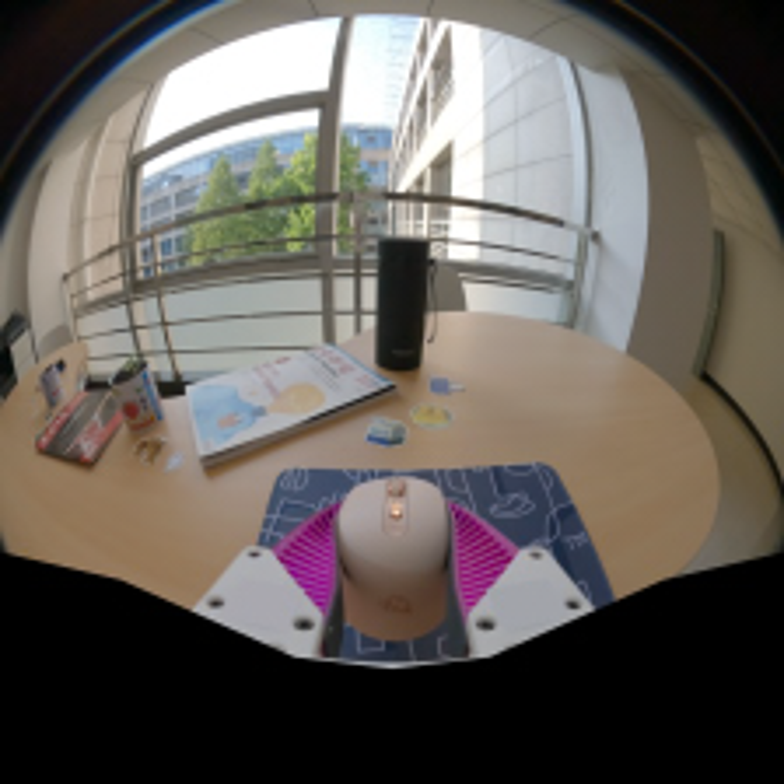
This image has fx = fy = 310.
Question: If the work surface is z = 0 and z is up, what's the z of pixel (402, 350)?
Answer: roughly 4.1 cm

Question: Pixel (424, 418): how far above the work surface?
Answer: roughly 0.0 cm

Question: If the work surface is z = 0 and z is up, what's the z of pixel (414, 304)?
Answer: roughly 11.8 cm

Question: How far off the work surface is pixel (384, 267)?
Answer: roughly 17.4 cm

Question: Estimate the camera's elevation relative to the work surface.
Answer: roughly 24.6 cm

